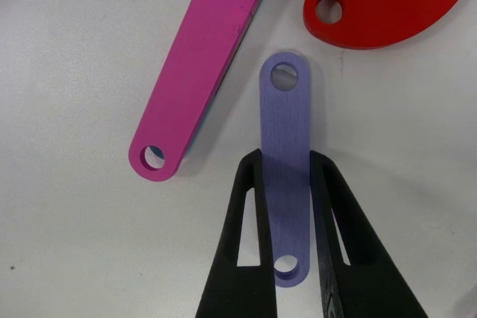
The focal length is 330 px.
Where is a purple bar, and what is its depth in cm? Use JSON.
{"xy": [285, 148], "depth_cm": 11.5}
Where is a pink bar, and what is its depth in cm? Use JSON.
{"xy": [195, 82], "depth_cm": 11.6}
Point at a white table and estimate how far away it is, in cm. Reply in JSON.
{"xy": [44, 249], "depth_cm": 15.1}
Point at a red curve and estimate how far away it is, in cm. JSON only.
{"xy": [377, 21], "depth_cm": 10.9}
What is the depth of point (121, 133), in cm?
13.4
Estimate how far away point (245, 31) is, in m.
0.120
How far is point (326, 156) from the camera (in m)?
0.116
